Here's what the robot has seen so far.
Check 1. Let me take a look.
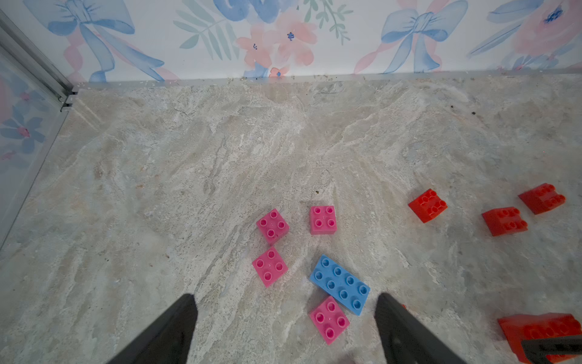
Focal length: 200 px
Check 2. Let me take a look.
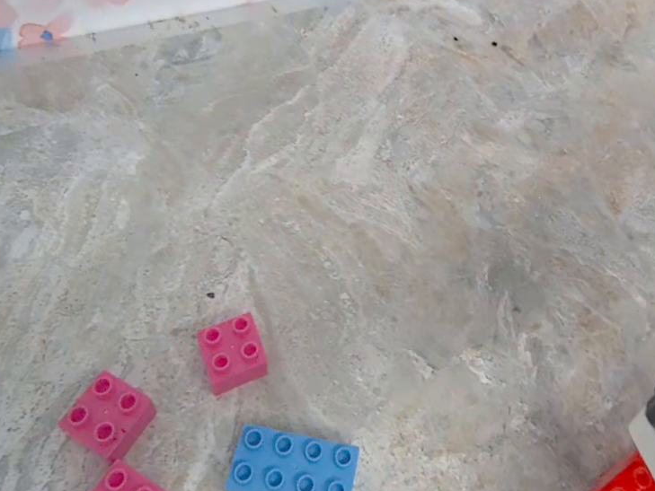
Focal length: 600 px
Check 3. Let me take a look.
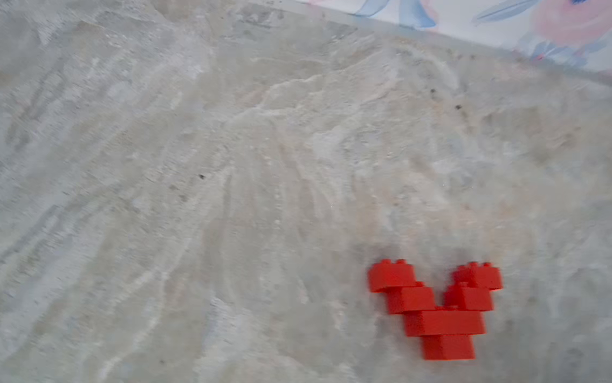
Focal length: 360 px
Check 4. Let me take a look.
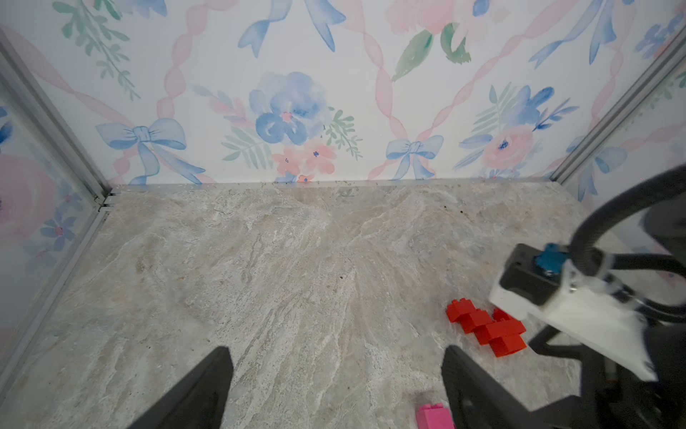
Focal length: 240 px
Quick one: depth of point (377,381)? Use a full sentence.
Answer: From the lens, point (377,381) is about 32.7cm away.
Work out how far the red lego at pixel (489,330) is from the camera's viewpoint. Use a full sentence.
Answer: The red lego at pixel (489,330) lies at roughly 35.8cm from the camera.
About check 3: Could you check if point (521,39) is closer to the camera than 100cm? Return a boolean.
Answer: true
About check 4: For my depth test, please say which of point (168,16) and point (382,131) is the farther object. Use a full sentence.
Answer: In terms of distance to the camera, between point (168,16) and point (382,131) the larger belongs to point (382,131).
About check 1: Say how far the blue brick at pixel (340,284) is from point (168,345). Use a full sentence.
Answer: The blue brick at pixel (340,284) and point (168,345) are 19.9cm apart.
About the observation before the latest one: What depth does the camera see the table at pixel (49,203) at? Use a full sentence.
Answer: The camera is separated from the table at pixel (49,203) by 28.7cm.
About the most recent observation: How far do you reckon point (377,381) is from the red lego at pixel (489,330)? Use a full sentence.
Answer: The segment joining point (377,381) and the red lego at pixel (489,330) has a length of 18.4cm.
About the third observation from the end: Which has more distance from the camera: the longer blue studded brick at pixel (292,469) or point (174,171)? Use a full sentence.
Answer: Comparing the longer blue studded brick at pixel (292,469) and point (174,171), the more distant object is point (174,171).
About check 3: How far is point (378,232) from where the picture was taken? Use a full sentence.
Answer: The z-distance from the camera to point (378,232) is 37.3cm.
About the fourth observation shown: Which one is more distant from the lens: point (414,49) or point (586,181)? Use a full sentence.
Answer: Of point (414,49) and point (586,181), the camera is farther from point (586,181).
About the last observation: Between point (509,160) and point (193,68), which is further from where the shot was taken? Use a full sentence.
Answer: As for point (193,68) and point (509,160), the farther away is point (509,160).
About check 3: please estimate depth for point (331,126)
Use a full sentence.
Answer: Along the camera's viewing axis, point (331,126) is 40.6cm out.
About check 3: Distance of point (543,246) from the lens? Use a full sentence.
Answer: Along the camera's viewing axis, point (543,246) is 43.3cm out.
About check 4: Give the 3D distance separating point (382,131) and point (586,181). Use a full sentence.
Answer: Measured in 3D, the distance from point (382,131) to point (586,181) is 62.3cm.
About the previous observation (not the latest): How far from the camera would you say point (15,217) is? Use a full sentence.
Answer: The scene depth at point (15,217) is 27.5cm.
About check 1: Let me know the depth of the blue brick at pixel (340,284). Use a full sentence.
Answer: The scene depth at the blue brick at pixel (340,284) is 23.4cm.
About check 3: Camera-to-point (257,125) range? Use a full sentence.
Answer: Point (257,125) is at a depth of 37.6cm.
